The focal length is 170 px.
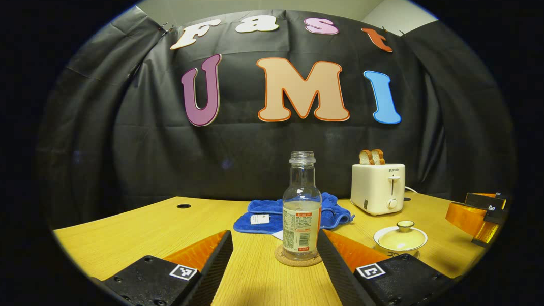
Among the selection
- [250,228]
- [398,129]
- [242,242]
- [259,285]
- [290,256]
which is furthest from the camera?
[398,129]

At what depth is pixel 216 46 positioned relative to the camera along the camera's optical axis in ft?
1.89

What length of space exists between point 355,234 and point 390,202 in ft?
0.49

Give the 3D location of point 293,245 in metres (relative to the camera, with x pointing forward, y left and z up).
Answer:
(0.199, -0.031, -0.151)

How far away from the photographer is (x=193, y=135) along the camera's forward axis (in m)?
0.59

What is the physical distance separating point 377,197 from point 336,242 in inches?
12.69

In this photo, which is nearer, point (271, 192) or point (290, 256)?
point (290, 256)

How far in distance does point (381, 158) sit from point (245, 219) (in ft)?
1.44

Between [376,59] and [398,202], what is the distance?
0.73 meters

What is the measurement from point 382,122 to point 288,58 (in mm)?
480

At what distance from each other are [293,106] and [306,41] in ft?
1.28

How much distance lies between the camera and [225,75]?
0.57 m

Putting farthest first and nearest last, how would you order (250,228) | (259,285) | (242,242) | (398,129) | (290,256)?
1. (398,129)
2. (250,228)
3. (242,242)
4. (290,256)
5. (259,285)

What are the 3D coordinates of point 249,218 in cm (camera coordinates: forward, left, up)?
(37.8, 5.8, -18.7)

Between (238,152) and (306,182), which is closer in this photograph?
(306,182)

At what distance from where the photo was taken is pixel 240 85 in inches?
22.38

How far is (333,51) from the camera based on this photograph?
1.807ft

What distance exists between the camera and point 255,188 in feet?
1.89

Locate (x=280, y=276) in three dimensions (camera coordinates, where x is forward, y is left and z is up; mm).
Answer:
(161, -11, -191)

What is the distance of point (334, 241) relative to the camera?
4.38 inches

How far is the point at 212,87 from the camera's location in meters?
0.48

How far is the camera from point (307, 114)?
55.8cm

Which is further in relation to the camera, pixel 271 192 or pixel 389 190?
pixel 271 192
